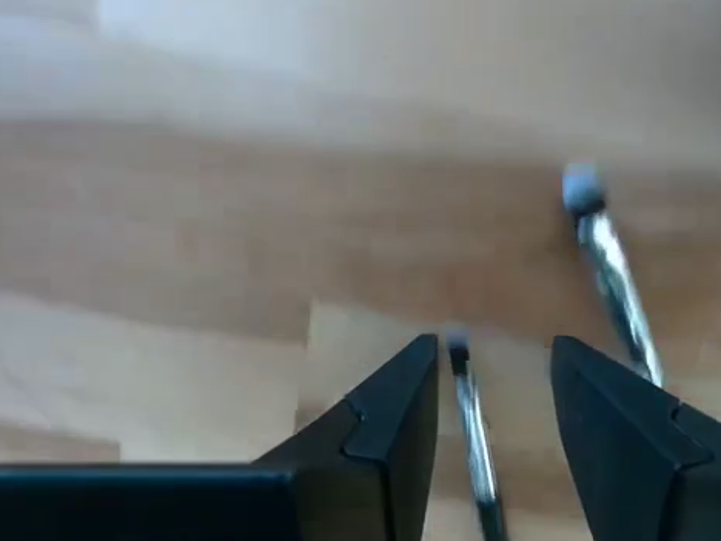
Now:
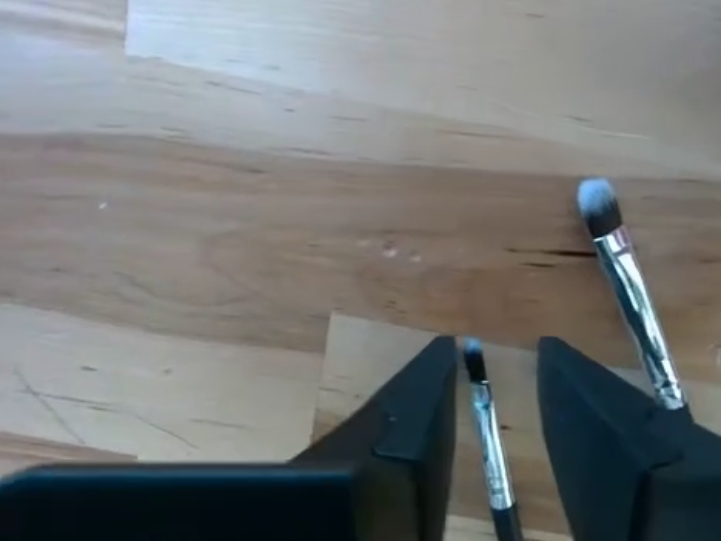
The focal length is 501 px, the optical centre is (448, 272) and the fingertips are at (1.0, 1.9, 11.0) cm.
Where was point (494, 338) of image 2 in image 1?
[478, 328]
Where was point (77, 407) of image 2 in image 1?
[61, 396]
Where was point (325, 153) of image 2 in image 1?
[304, 135]
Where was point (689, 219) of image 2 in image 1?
[676, 204]
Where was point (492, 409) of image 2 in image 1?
[476, 402]
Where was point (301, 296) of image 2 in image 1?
[280, 284]
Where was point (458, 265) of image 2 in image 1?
[442, 253]
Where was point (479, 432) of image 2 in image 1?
[464, 425]
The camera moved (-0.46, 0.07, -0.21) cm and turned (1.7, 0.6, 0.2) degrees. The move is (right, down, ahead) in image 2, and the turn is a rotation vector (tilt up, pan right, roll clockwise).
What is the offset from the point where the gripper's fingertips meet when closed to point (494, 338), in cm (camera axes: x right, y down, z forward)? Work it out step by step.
Match in image 1: (478, 328)
Lens distortion: small
With the camera's turn undone = (478, 328) rotated by (-1.7, -0.6, -0.2) degrees = (473, 343)
Parallax in x = 473 - 494 = -21 px
Pixels from centre = 473 - 448 = 25 px
Depth = (focal length * move right - pixels from centre * move ahead) / parallax = (501 * (-0.46) - 25 * (-0.21)) / (-21) = (-230.46 - (-5.25)) / (-21) = -225.21 / (-21) = 10.7 cm
Right of the camera = (x - centre x) * depth / focal length = (494 - 448) * 10.7 / 501 = 1.0 cm
Down from the camera = (y - centre y) * depth / focal length = (338 - 272) * 10.7 / 501 = 1.4 cm
From the fingertips = (right, down, depth) - fingertips = (1.0, 1.4, 10.7) - (1.0, 1.9, 11.0) = (0.0, -0.5, -0.3) cm
Between the fingers? yes
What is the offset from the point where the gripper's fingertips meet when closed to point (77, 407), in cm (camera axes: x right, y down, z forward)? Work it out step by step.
Match in image 1: (61, 396)
Lens distortion: small
With the camera's turn undone = (61, 396) rotated by (-1.7, -0.6, -0.2) degrees = (50, 414)
Parallax in x = 50 - 77 = -27 px
Pixels from centre = 50 - 448 = -398 px
Depth = (focal length * move right - pixels from centre * move ahead) / parallax = (501 * (-0.46) - (-398) * (-0.21)) / (-27) = (-230.46 - 83.58) / (-27) = -314.04 / (-27) = 11.6 cm
Right of the camera = (x - centre x) * depth / focal length = (77 - 448) * 11.6 / 501 = -8.6 cm
Down from the camera = (y - centre y) * depth / focal length = (407 - 272) * 11.6 / 501 = 3.1 cm
From the fingertips = (right, down, depth) - fingertips = (-8.6, 3.1, 11.6) - (1.0, 1.9, 11.0) = (-9.6, 1.2, 0.6) cm
Between the fingers? no
